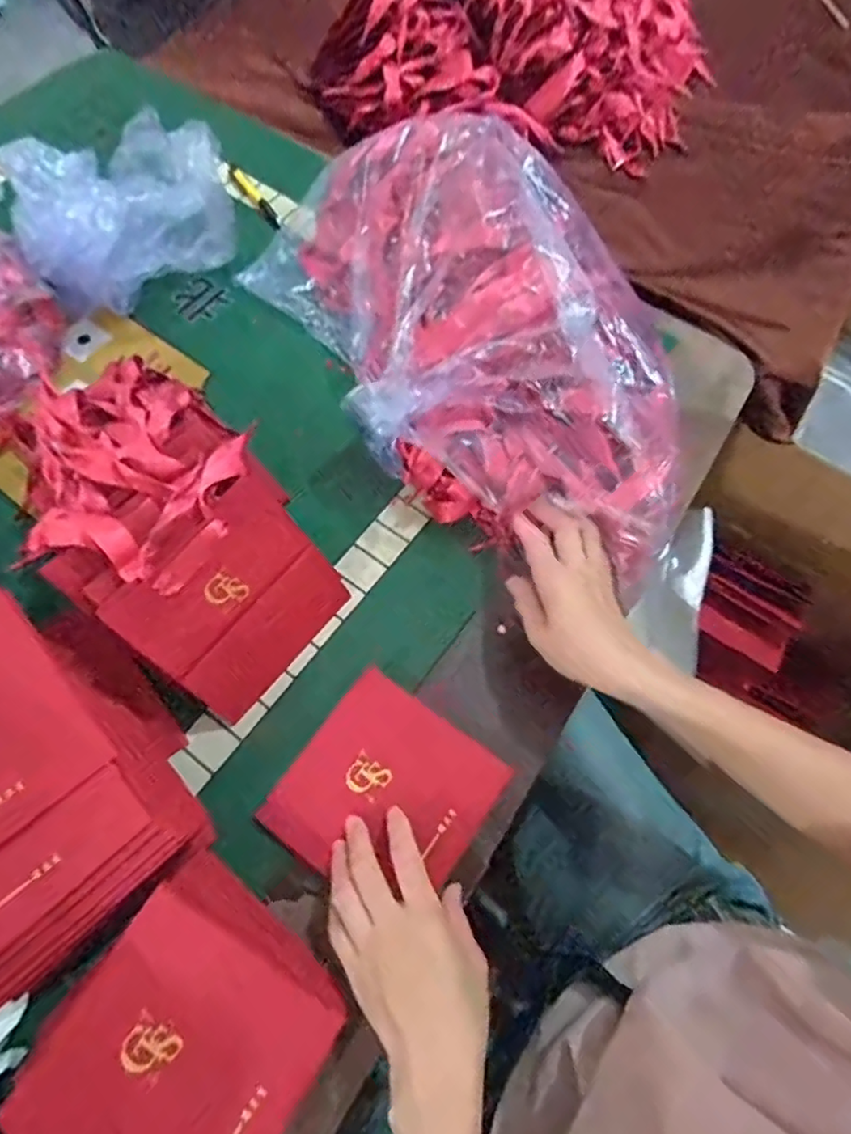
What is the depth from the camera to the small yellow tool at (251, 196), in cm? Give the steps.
Edge pixels: (229, 165), (280, 228)
Actual span parallel to the image plane ≈ 9.4 cm
Span in pixels = √((280 − 229)² + (228 − 165)²) = 81 px
Focal length ≈ 600 px
Depth = focal length × actual span / span in pixels = 600 × 9.4 / 81 = 69.6 cm
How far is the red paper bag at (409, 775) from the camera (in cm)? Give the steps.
Edge pixels: (434, 712), (317, 872)
Actual span parallel to the image plane ≈ 14.8 cm
Span in pixels = √((434 − 317)² + (872 − 712)²) = 198 px
Depth = focal length × actual span / span in pixels = 600 × 14.8 / 198 = 44.8 cm
